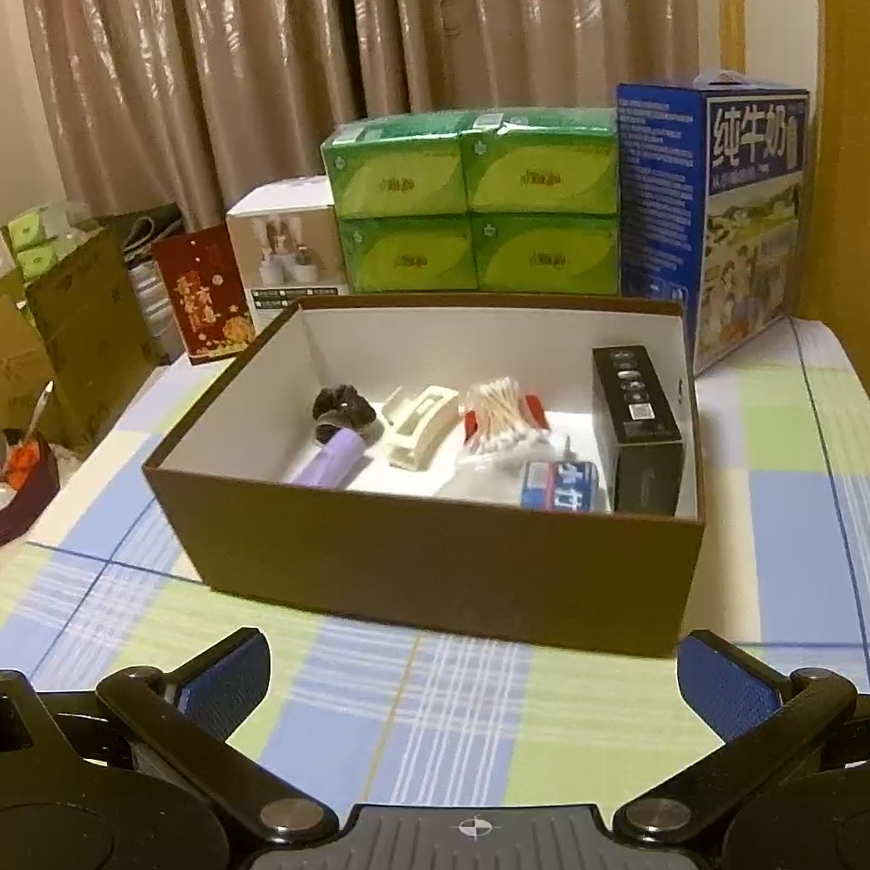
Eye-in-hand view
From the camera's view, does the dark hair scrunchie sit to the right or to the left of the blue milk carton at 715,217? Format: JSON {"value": "left"}
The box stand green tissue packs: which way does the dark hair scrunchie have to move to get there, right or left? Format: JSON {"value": "right"}
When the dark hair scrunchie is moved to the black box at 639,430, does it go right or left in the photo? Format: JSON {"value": "right"}
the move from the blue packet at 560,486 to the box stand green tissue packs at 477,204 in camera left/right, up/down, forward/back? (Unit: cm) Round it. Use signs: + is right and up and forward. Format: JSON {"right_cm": -6, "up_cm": 24, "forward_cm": 8}
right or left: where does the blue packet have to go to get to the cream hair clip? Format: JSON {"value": "left"}
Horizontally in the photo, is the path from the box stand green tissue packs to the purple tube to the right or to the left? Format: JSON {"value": "left"}
